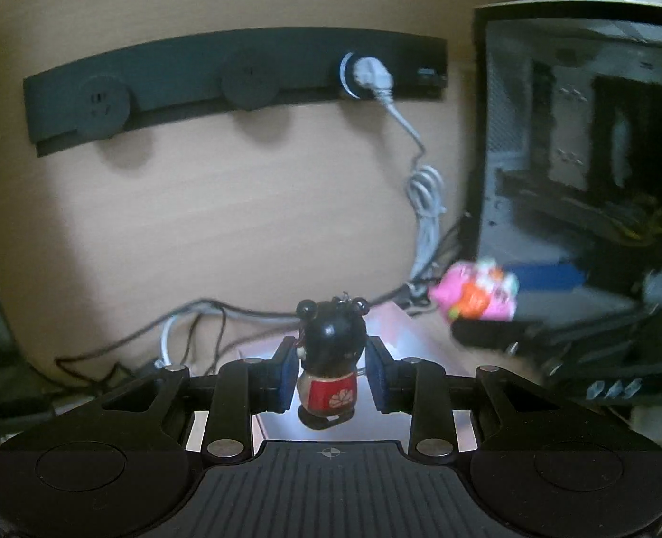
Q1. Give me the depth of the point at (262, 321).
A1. 437 mm

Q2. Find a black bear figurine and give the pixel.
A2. (330, 363)

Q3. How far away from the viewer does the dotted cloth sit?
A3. I can't see the dotted cloth here.

